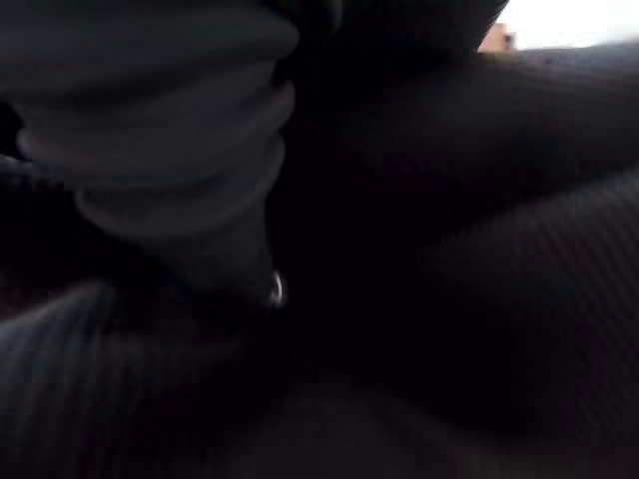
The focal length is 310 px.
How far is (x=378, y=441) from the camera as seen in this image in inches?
2.52

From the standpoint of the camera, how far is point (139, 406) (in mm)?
62

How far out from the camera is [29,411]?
2.22 inches

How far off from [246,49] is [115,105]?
3.2 cm

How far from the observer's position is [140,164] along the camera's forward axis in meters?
0.077

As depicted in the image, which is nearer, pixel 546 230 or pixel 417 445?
pixel 417 445

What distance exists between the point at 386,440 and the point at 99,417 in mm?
57

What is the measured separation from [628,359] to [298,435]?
80 millimetres

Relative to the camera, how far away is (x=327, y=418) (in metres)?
0.067

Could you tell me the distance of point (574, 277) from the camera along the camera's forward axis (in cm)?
7.9

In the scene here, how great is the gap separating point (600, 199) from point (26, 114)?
0.140 meters

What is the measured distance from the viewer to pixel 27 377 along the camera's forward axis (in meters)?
0.045

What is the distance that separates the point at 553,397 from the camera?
0.249 feet

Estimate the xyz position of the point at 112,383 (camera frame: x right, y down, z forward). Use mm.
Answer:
(-42, 28, 67)

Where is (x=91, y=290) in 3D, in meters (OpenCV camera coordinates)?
(-0.044, 0.008, 0.064)

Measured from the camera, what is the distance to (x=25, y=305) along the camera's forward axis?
0.280 ft

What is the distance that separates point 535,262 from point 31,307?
0.135 metres

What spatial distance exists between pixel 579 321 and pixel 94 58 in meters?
0.124

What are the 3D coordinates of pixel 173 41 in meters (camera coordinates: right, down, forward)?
(-0.028, -0.044, 0.066)

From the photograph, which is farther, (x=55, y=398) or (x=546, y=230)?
(x=546, y=230)
